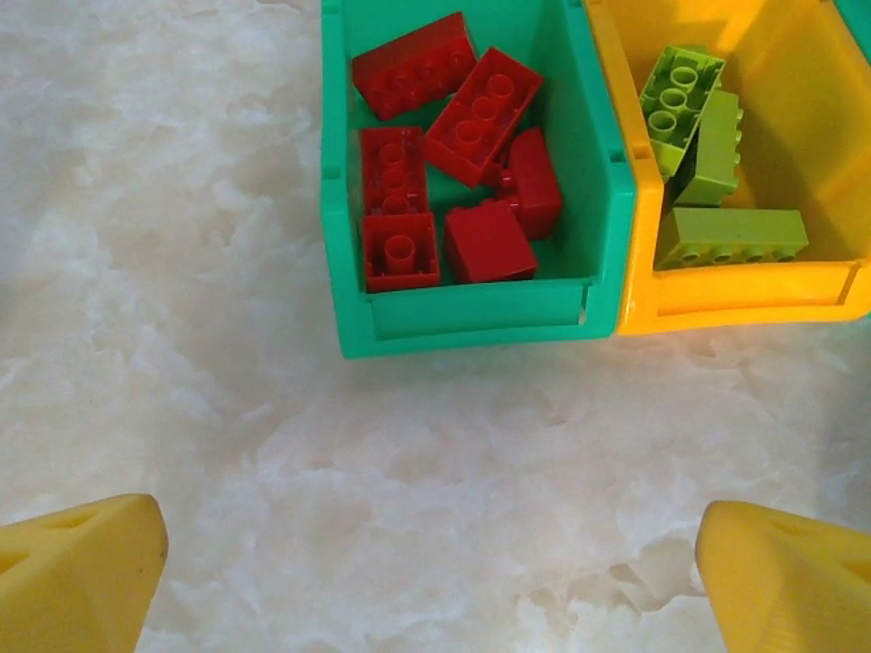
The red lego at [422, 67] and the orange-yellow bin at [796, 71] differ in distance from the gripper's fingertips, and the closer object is the red lego.
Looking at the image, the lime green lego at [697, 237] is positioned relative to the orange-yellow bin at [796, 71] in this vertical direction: down.
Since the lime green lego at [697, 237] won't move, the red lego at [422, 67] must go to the right in the image to meet it.
